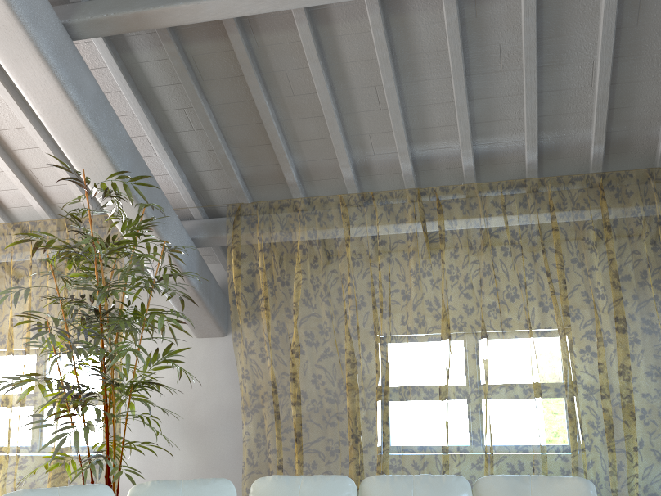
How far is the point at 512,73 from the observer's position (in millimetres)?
4452

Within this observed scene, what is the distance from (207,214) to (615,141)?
122 inches

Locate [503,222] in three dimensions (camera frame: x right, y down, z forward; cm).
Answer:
(255, -38, 1069)

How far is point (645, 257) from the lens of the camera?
10159mm

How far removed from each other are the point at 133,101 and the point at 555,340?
24.6 ft

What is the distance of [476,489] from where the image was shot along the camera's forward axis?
2998mm

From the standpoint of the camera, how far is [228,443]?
19.8 ft

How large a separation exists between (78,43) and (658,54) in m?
3.54

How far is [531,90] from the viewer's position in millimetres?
4460

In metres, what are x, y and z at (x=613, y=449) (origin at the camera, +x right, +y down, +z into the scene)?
(4.95, 3.53, 12.71)

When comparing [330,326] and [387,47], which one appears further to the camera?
[330,326]

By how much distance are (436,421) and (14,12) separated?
8.44 m

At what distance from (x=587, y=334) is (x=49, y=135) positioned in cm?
775

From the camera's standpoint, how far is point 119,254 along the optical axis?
446cm

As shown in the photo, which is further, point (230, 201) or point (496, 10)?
point (230, 201)

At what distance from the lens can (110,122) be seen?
4.54 metres

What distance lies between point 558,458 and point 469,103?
22.1ft

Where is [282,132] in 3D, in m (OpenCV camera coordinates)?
(-0.33, -0.80, 5.02)

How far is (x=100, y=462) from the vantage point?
3.88m

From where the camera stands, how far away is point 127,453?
6.22 meters

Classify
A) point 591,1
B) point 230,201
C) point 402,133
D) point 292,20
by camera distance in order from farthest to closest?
point 230,201
point 402,133
point 292,20
point 591,1

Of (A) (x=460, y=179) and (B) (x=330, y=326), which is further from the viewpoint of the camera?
(B) (x=330, y=326)

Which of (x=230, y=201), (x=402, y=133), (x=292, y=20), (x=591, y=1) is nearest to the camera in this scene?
(x=591, y=1)
